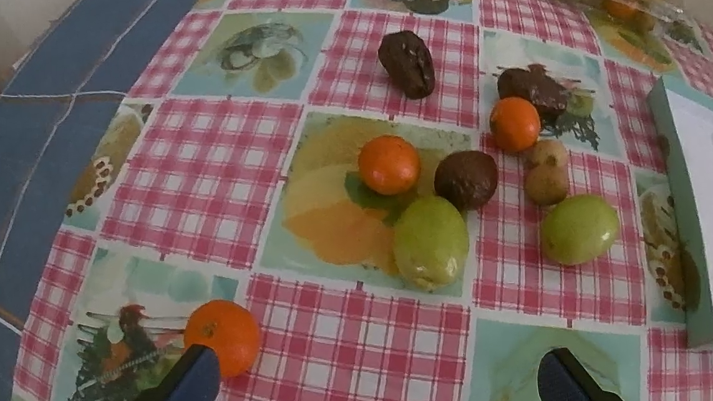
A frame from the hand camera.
the location of the green fruit at <430, 231> relative to the orange at <388, 161>, in camera left/right, up/down, forward/back: 0.019 m right, 0.038 m down and 0.022 m back
Toward the orange at <388, 161>, the dark brown oblong fruit at <468, 175> needs a camera-frame move of 0.043 m left, 0.008 m up and 0.004 m forward.
